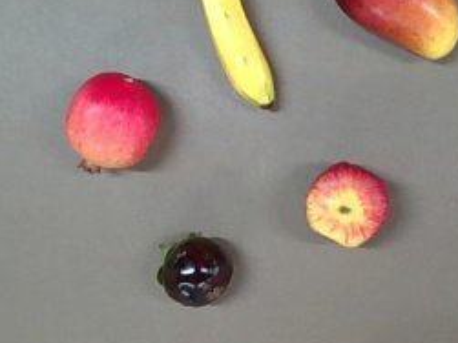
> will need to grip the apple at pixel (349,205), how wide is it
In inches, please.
2.6
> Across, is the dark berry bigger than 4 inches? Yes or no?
no
